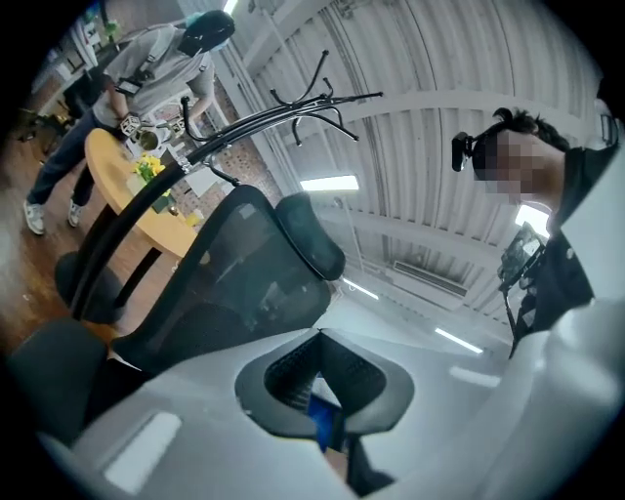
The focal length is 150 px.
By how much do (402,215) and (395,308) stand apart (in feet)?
8.517

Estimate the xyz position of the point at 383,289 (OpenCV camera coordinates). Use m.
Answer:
(1.608, 0.863, 3.355)

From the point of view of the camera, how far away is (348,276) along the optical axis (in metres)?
4.149

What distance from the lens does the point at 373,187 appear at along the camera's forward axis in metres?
2.009

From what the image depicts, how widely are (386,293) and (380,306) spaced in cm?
52.9

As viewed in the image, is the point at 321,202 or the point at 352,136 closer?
the point at 352,136

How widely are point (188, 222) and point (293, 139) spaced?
2029 mm

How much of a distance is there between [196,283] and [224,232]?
0.120 m

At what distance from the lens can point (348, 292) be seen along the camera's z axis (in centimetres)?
429.4

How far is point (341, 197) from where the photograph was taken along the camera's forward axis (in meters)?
2.060

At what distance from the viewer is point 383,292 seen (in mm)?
3466

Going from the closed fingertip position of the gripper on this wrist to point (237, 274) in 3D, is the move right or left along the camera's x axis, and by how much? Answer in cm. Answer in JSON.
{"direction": "left", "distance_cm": 18.9}

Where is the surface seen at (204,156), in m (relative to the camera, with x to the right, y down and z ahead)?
(-0.264, -0.229, 0.263)

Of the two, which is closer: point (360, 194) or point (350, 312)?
point (360, 194)

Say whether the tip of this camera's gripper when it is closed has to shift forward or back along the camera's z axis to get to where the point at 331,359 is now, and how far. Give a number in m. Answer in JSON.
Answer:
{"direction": "back", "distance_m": 0.021}

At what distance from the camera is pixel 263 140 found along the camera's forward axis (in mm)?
2189

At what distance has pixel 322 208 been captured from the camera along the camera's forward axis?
302.4 centimetres

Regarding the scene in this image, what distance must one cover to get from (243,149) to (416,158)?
8.629 ft

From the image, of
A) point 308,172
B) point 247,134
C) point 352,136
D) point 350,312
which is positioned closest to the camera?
point 247,134

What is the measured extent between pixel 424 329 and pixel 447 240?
2555 mm

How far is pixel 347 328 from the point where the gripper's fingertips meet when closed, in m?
4.201

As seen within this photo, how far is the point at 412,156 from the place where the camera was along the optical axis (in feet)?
4.341

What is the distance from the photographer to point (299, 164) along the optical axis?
2418 millimetres

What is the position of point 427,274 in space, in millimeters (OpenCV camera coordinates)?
(1793, 341, 2074)

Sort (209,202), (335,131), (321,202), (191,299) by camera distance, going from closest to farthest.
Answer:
(191,299) → (335,131) → (209,202) → (321,202)

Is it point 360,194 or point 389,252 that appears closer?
point 360,194

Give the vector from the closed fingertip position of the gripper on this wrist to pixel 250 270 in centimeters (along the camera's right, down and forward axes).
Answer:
(-16.8, -1.4, 23.0)
